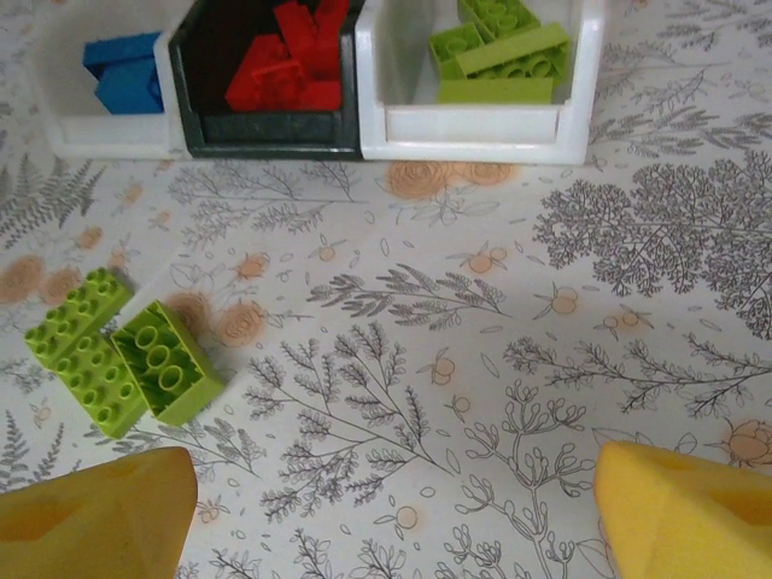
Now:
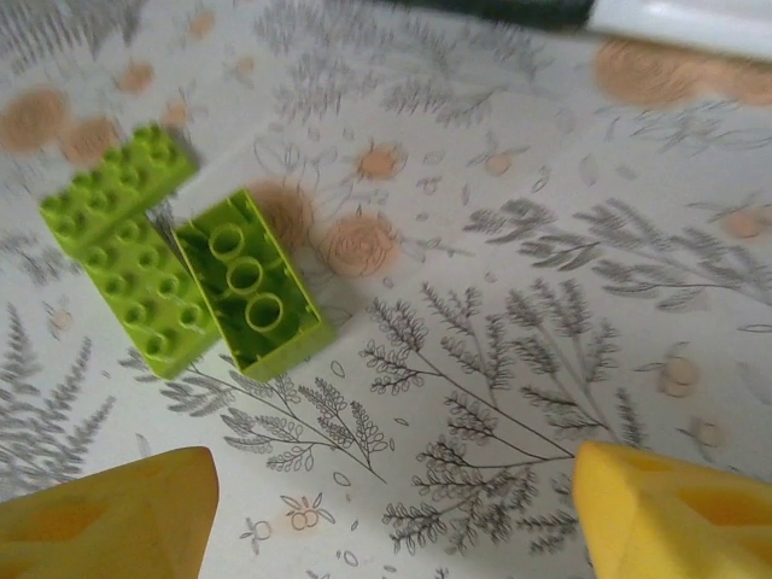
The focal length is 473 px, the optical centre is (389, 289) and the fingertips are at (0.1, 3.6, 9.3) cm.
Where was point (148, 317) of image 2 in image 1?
[99, 398]
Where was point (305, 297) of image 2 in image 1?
[195, 362]
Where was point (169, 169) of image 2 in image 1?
[112, 296]
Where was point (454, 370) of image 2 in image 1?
[302, 395]
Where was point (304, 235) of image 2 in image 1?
[205, 324]
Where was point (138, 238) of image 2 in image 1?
[91, 346]
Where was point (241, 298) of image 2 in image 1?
[156, 371]
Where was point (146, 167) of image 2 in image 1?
[96, 297]
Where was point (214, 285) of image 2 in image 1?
[140, 367]
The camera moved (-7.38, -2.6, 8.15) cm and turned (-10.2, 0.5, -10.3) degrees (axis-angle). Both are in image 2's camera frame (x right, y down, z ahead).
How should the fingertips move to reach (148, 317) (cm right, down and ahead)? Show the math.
Match in image 1: (99, 398)
Lens distortion: small
Without the rotation = (99, 398) rotated by (10.2, -0.5, 10.3) degrees = (90, 260)
Shift in x = 90 - 148 = -58 px
Pixels from centre = 90 - 389 = -299 px
Depth = (focal length * move right - pixels from centre * move ahead) / shift = (473 * (-7.38) - (-299) * 8.15) / (-58) = (-3490.74 - (-2436.85)) / (-58) = -1053.89 / (-58) = 18.2 cm
Right of the camera = (x - centre x) * depth / focal length = (148 - 389) * 18.2 / 473 = -9.3 cm
Down from the camera = (y - centre y) * depth / focal length = (317 - 289) * 18.2 / 473 = 1.1 cm
From the fingertips = (right, down, depth) - fingertips = (-9.3, 1.1, 18.2) - (0.1, 3.6, 9.3) = (-9.4, -2.5, 8.9) cm
Between the fingers? no
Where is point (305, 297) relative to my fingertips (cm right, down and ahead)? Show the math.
Match in image 1: (195, 362)
Lens distortion: small
Without the rotation = (195, 362) rotated by (10.2, -0.5, 10.3) degrees = (189, 242)
Shift in x = 189 - 305 = -116 px
Pixels from centre = 189 - 389 = -200 px
Depth = (focal length * move right - pixels from centre * move ahead) / shift = (473 * (-7.38) - (-200) * 8.15) / (-116) = (-3490.74 - (-1630)) / (-116) = -1860.74 / (-116) = 16.0 cm
Right of the camera = (x - centre x) * depth / focal length = (305 - 389) * 16.0 / 473 = -2.8 cm
Down from the camera = (y - centre y) * depth / focal length = (297 - 289) * 16.0 / 473 = 0.3 cm
From the fingertips = (right, down, depth) - fingertips = (-2.8, 0.3, 16.0) - (0.1, 3.6, 9.3) = (-2.9, -3.3, 6.7) cm
Between the fingers? no
